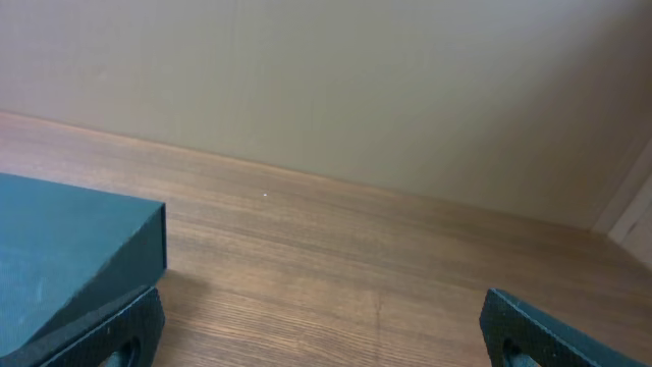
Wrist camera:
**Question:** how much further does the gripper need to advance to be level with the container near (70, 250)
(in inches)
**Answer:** 4.8 in

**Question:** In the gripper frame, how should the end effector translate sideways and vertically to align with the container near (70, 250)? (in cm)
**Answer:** Left: 18.3 cm, down: 7.2 cm

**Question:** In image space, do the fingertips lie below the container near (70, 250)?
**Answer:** Yes

